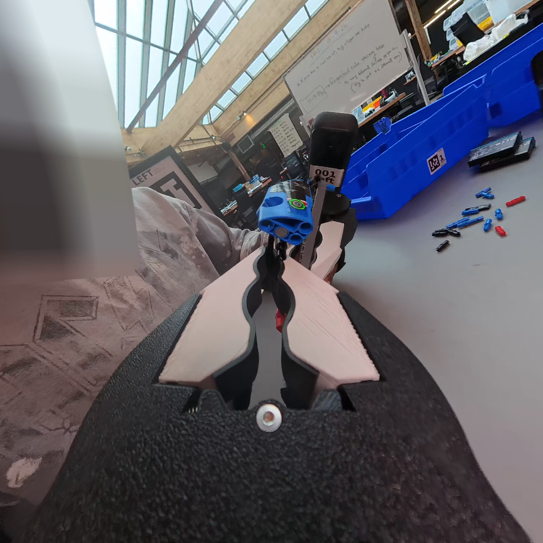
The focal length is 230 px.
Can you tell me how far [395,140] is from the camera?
586mm

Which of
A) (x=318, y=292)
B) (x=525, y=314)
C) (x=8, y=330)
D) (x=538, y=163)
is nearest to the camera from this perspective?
(x=318, y=292)

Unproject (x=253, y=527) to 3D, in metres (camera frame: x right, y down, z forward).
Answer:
(-0.003, 0.042, 0.038)

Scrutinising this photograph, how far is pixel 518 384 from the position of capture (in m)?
0.132

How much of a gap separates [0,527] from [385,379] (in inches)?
12.88

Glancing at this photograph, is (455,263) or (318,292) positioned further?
(455,263)

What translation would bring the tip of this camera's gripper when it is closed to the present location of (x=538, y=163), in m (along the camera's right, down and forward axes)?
(0.331, -0.119, 0.130)

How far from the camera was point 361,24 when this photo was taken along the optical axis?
1782 millimetres

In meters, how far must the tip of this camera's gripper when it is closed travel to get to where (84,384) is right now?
0.222

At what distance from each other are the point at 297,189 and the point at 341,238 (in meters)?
0.133

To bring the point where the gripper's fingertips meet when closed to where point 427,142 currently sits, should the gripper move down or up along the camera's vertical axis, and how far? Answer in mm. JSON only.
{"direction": "up", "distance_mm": 202}

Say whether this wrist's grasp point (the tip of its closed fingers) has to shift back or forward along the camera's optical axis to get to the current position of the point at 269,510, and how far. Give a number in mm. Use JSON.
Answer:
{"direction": "back", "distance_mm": 113}

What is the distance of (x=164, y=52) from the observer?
494.6cm

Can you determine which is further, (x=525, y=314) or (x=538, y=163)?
(x=538, y=163)

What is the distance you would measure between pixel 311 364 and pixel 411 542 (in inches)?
1.44

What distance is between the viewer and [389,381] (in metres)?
0.063

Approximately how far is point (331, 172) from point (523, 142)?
29.5cm

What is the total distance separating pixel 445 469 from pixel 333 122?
9.92 inches

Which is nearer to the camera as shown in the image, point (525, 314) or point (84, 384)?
point (525, 314)

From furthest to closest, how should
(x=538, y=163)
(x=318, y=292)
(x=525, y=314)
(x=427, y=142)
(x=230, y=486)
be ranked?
(x=427, y=142) → (x=538, y=163) → (x=525, y=314) → (x=318, y=292) → (x=230, y=486)

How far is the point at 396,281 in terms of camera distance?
0.262 metres

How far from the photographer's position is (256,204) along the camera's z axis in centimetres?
462.8

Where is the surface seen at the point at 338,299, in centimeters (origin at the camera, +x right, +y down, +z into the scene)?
(2.7, 1.1, 9.2)

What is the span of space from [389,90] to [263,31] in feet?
11.240

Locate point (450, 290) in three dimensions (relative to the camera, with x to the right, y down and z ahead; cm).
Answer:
(16.5, 1.7, 21.1)

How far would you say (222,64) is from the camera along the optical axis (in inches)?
183.96

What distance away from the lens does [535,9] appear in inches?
79.52
